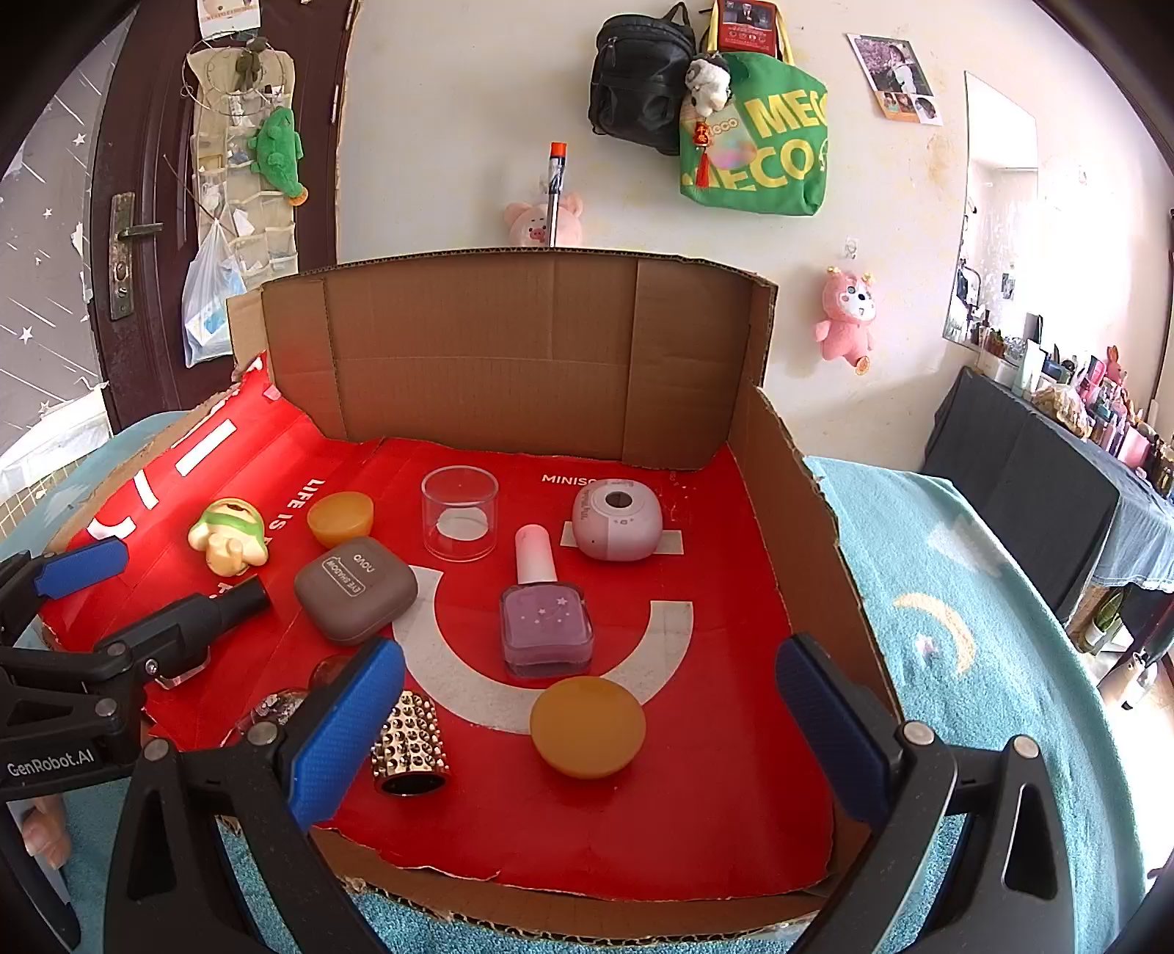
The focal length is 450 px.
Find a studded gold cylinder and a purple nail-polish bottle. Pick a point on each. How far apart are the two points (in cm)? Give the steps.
Studded gold cylinder: at (409, 763), depth ~ 11.0 cm
Purple nail-polish bottle: at (548, 637), depth ~ 16.0 cm
Gap in the image plane ~ 4.7 cm
Depth gap = 16.0 - 11.0 = 5.0 cm
Total distance = sqrt(gap in the image plane**2 + depth gap**2) = sqrt(4.7**2 + 5.0**2) = 6.9 cm
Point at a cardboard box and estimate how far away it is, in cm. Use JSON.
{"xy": [609, 356], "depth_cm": 26.0}
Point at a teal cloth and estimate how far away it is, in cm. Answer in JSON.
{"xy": [910, 534], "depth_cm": 26.5}
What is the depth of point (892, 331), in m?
0.910
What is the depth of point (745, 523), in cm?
21.8
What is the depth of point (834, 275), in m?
0.839
